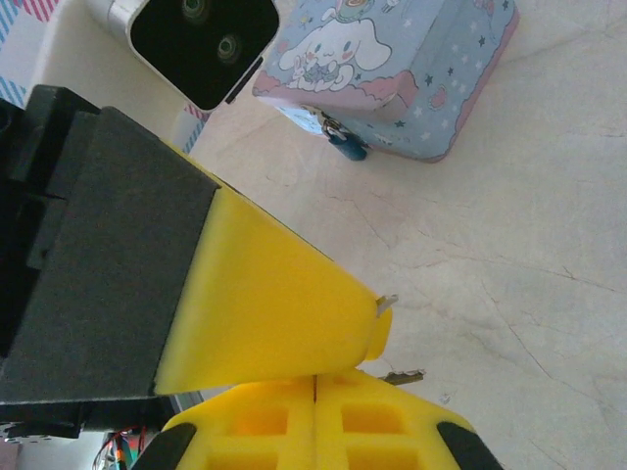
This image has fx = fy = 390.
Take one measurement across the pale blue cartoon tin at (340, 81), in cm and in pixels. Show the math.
True size: about 19.0 cm
Endpoints: (256, 81), (486, 81)
Apparent size = 486 - 256 = 230 px
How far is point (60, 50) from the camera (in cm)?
10.2
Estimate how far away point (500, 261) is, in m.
0.222
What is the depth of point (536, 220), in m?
0.216
